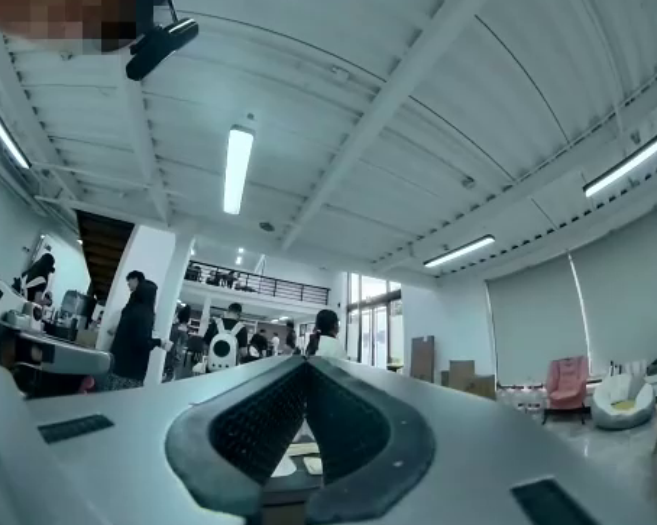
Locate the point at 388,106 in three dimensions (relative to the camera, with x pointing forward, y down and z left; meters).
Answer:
(1.263, -1.043, -0.423)

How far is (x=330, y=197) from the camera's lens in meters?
2.49

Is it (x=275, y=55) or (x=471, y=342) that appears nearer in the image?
(x=275, y=55)

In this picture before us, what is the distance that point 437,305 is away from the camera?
4.75m

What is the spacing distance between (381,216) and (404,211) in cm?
30.2

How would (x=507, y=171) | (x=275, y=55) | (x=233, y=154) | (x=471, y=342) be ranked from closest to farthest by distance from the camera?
(x=275, y=55)
(x=233, y=154)
(x=507, y=171)
(x=471, y=342)

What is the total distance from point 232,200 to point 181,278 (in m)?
1.60

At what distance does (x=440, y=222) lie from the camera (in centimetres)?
283.4

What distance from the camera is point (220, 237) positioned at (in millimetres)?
3129

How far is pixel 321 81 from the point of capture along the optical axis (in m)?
1.25

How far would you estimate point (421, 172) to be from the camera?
203.3 cm

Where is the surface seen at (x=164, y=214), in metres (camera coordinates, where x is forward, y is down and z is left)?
(2.618, -0.674, 2.359)

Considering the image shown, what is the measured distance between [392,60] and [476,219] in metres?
2.12

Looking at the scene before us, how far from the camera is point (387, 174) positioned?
6.868 feet

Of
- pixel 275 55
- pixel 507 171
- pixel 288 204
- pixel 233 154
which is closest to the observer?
pixel 275 55

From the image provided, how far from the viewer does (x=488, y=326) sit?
365.9cm

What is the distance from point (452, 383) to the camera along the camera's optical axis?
151.26 inches

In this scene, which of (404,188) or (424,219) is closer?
(404,188)

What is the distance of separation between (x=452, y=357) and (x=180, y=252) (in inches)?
212.44

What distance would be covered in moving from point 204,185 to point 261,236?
1275 millimetres

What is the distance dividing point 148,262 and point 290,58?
11.298ft

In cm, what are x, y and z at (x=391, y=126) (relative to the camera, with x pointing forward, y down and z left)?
(157.2, -109.1, -52.6)
